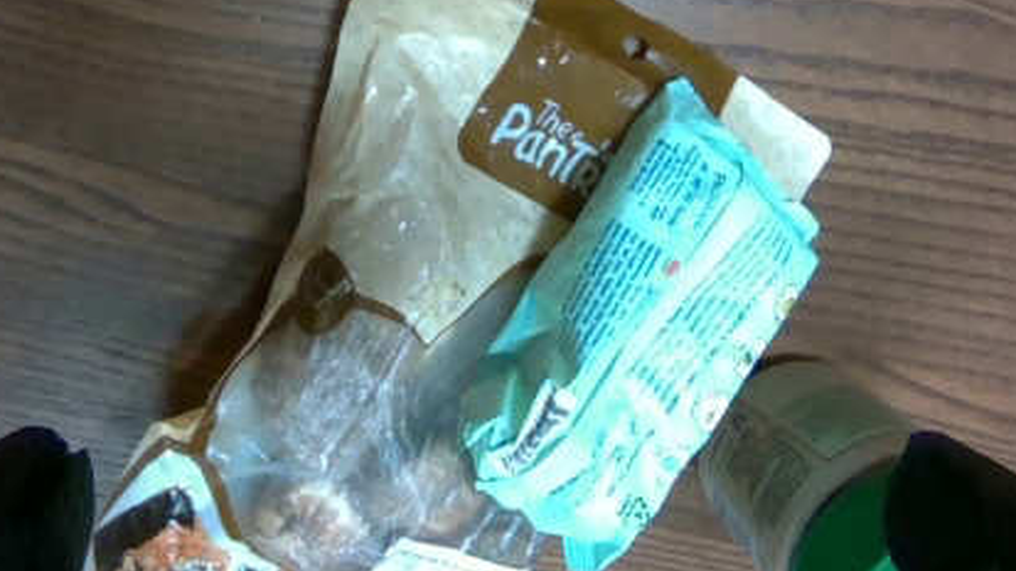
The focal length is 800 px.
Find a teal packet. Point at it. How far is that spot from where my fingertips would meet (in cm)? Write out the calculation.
Where the fingertips would meet: at (452, 474), depth ≈ 9.5 cm
Teal packet: at (662, 291), depth ≈ 21.5 cm
Forward = object depth - fingertip depth = 21.5 - 9.5 = 12.0 cm
Right of the fingertips ≈ 5.5 cm
Down from the fingertips ≈ -0.7 cm
Distance = √(forward² + right² + down²) = √(12.0² + 5.5² + (-0.7)²) = 13.2 cm
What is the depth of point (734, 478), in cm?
24.9
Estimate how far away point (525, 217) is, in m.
0.224
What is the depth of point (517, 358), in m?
0.215
